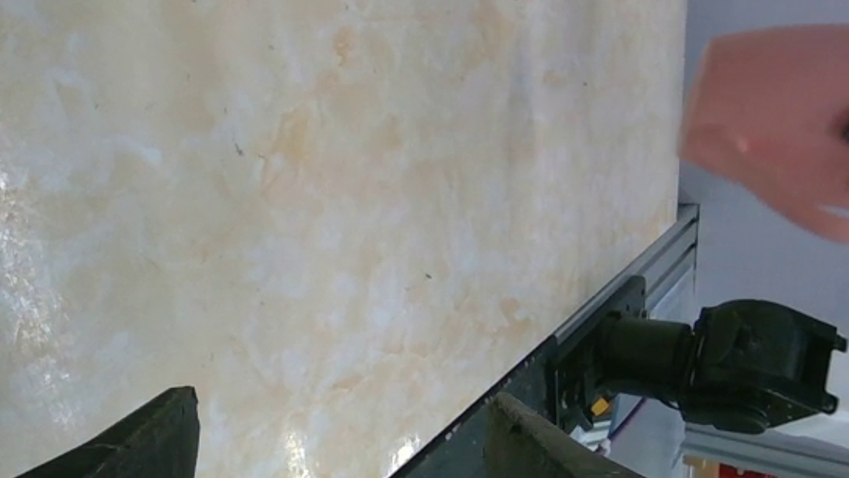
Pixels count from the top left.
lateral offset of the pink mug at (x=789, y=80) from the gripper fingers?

20.0 cm right

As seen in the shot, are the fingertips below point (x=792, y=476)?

no

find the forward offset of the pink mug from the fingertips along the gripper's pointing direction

19.0 cm

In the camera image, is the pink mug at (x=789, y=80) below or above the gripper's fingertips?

above

